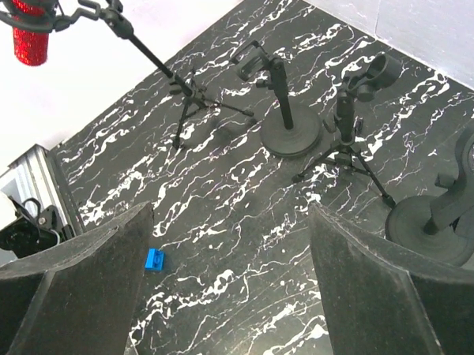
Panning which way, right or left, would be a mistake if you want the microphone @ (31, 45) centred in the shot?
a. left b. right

b.

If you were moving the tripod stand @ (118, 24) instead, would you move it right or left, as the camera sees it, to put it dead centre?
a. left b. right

b.

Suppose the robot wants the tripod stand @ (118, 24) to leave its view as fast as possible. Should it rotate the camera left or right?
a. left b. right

b.

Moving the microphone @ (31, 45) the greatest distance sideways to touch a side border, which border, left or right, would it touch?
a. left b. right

b.

